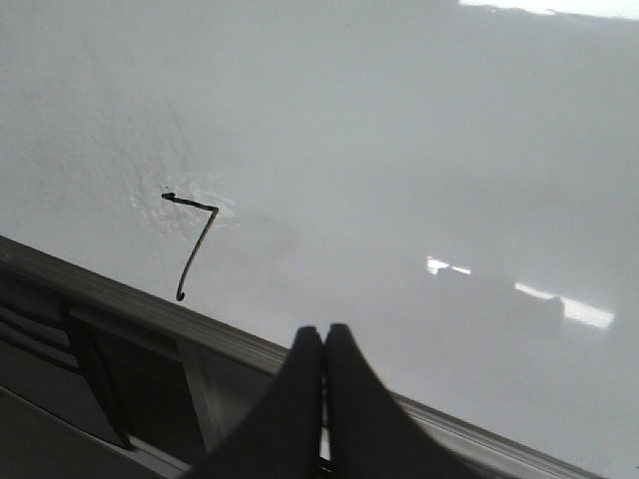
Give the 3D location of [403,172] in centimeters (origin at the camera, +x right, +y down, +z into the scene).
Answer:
(4.7, -3.3, 28.5)

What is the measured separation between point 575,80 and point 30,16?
38.4 cm

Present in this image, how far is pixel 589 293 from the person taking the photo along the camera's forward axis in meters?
0.254

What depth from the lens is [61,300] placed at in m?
0.481

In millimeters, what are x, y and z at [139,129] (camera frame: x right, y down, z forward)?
(-130, -71, 347)

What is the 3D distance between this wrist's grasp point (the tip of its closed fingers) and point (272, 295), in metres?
0.197

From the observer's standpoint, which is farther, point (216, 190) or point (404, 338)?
point (216, 190)

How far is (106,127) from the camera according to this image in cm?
35.5

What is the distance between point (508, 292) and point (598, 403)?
69mm

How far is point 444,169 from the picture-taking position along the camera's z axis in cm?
27.8

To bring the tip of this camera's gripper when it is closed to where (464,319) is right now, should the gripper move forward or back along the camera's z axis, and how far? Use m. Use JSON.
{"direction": "forward", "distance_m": 0.156}

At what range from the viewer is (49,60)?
0.370 m

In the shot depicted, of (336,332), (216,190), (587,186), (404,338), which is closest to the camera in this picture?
(336,332)

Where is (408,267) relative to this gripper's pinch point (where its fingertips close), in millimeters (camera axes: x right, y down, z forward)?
(49, -9, 166)

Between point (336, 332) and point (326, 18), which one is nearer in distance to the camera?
point (336, 332)

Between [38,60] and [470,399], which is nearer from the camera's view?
[470,399]

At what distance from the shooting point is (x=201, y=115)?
1.086ft

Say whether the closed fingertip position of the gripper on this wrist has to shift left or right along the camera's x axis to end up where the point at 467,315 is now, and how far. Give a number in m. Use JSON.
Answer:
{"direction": "right", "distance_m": 0.079}

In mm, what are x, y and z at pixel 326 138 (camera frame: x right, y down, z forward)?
(2, -56, 301)

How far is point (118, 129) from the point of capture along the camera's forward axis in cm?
35.2

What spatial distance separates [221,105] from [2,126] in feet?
0.626

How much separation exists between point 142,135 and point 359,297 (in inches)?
7.54

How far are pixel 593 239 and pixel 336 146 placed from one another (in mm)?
149

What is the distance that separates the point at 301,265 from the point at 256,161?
2.93 inches

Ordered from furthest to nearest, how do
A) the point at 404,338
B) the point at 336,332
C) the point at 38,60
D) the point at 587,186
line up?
the point at 38,60, the point at 404,338, the point at 587,186, the point at 336,332

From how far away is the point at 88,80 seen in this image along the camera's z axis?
0.359m

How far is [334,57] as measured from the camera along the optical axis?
300 mm
